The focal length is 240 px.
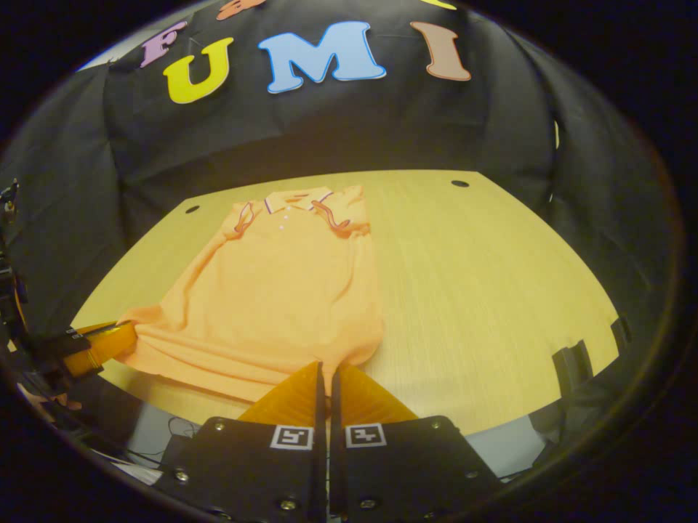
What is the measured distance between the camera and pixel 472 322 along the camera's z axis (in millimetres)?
251

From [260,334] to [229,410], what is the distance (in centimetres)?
11.4

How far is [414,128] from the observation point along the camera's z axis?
57.7 centimetres

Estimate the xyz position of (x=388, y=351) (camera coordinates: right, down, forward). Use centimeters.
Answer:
(4.5, 11.0, 23.4)

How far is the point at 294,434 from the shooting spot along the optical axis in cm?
5.9

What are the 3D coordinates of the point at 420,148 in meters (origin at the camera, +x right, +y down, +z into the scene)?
(0.234, -0.401, 0.629)

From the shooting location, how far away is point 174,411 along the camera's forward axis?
14.6cm

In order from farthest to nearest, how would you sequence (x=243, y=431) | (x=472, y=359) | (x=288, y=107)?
(x=288, y=107) → (x=472, y=359) → (x=243, y=431)

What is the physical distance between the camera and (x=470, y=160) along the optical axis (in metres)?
0.647

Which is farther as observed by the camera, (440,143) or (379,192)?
(440,143)

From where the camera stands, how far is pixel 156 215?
2.444 feet

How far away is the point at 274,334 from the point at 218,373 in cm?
8.8

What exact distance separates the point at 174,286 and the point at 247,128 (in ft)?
1.905

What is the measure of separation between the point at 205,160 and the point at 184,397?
2.618ft

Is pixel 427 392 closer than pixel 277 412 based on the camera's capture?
No

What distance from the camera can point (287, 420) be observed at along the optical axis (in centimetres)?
7.3

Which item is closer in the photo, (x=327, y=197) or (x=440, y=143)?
(x=327, y=197)

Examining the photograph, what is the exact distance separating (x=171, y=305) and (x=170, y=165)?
711mm

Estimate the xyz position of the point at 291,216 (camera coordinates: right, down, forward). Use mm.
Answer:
(-123, -112, 483)

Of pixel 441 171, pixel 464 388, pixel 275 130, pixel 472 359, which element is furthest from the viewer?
pixel 441 171

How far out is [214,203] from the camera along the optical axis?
62.6 cm

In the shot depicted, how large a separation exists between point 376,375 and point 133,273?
568 millimetres

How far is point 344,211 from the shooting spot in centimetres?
45.9
